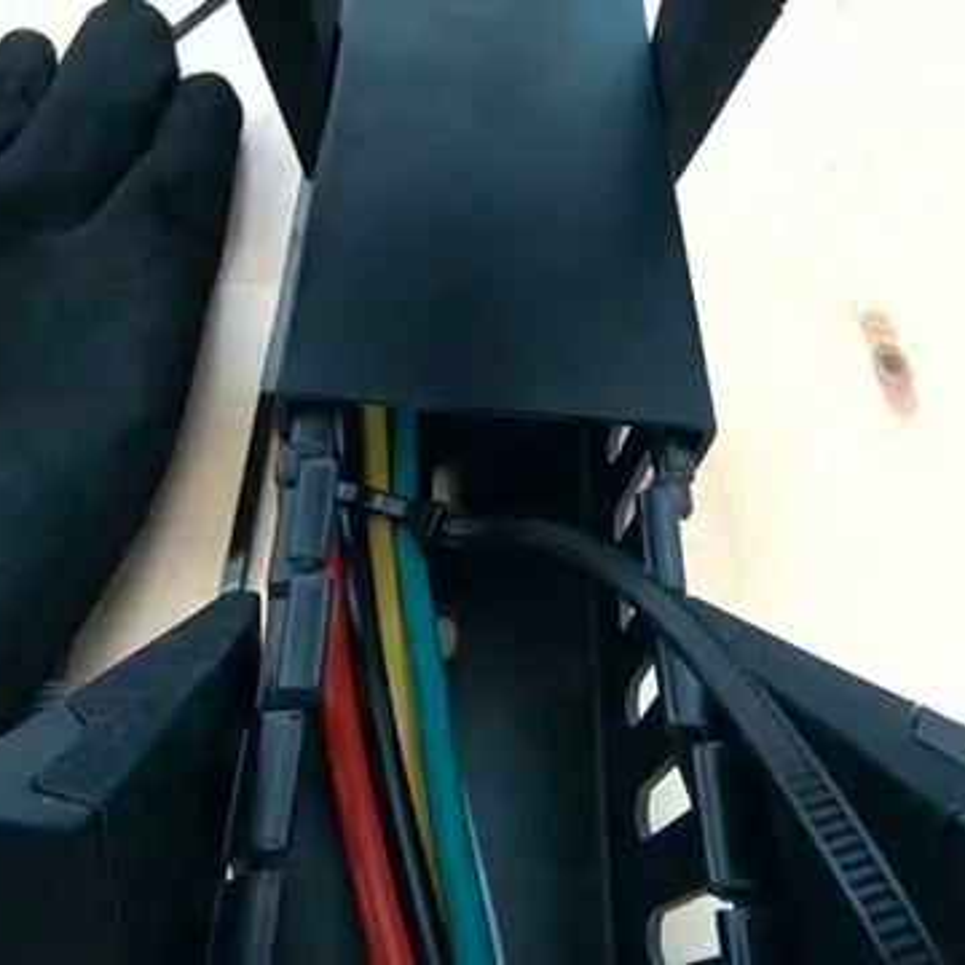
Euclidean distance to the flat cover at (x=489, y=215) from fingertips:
5.6 centimeters
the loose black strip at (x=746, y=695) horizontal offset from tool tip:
right: 2.4 centimeters
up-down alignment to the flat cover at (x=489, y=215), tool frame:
up: 5.0 centimeters
